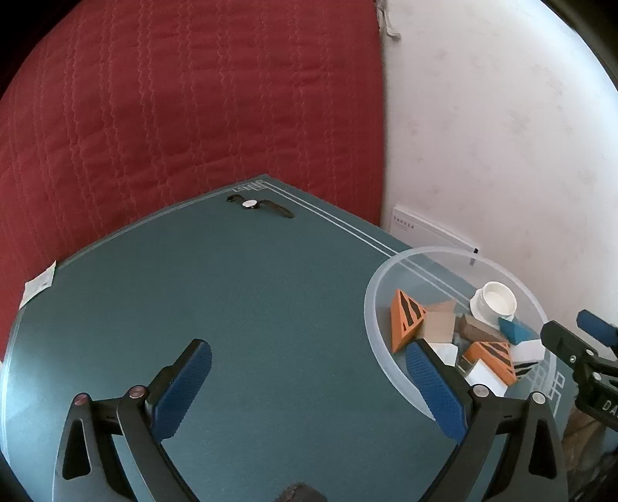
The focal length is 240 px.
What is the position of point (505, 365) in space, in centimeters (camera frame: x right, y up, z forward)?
(16.7, -8.0, 14.1)

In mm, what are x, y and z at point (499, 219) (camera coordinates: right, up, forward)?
(601, 169, 573)

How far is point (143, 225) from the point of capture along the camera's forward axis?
0.428 metres

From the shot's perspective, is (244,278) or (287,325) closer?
(287,325)

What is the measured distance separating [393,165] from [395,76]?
14.92 inches

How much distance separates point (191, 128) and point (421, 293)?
571 millimetres

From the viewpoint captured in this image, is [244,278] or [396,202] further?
[396,202]

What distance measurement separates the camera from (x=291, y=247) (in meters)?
0.336

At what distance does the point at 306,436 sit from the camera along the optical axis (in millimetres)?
145

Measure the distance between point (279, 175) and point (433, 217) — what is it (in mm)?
581

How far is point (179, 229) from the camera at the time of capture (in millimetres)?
398

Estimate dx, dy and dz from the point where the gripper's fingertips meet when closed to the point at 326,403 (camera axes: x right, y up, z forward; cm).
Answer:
(1.3, -6.7, 3.6)

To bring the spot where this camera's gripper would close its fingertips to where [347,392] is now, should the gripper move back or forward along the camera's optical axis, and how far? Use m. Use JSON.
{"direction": "forward", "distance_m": 0.043}

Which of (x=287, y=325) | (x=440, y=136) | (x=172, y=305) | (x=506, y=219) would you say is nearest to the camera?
(x=287, y=325)

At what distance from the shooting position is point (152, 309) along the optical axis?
0.246 metres

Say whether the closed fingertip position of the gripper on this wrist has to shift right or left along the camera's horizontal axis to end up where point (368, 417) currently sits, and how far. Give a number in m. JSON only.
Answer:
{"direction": "right", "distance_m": 0.044}

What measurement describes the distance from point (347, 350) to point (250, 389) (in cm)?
9.2

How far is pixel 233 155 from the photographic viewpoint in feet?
1.747

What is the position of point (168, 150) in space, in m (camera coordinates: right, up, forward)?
(-0.329, 0.283, 0.428)

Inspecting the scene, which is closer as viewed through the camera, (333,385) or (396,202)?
(333,385)

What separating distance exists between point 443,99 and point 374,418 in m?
0.868

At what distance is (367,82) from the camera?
614mm

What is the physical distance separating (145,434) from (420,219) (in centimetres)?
96.8

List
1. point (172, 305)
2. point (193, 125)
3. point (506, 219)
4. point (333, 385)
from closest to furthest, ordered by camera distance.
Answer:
point (333, 385) < point (172, 305) < point (193, 125) < point (506, 219)

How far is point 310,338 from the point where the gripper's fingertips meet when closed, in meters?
0.091

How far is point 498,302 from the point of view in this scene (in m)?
0.208

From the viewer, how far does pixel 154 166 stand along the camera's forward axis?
0.428 meters
